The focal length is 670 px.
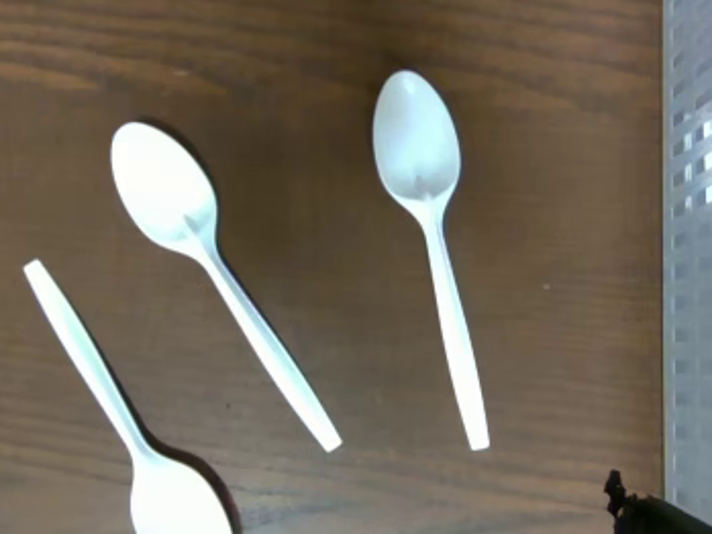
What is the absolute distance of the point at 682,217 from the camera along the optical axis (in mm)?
298

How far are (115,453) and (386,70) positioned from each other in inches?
8.48

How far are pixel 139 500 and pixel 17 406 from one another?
7.0 cm

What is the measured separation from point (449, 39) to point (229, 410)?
200mm

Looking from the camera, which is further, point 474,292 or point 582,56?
point 582,56

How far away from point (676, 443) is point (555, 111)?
15.7cm

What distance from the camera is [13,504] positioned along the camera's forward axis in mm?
276

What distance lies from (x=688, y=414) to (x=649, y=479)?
1.44 inches

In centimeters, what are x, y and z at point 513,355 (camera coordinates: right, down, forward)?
(6.9, 4.0, 30.1)

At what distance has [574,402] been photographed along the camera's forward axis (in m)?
0.300

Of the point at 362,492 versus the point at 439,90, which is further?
the point at 439,90

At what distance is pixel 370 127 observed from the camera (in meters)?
0.313

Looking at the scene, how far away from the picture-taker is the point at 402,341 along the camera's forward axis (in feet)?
0.980

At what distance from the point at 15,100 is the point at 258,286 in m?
0.146

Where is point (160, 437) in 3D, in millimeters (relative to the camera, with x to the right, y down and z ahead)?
(-88, 76, 285)

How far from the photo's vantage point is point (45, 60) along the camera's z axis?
1.009 feet

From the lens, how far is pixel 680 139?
30.4 cm

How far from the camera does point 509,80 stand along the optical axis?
12.62 inches

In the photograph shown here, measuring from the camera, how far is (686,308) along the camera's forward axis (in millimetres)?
288

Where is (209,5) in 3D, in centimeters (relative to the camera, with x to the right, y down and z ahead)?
(-7.1, -12.5, 31.7)
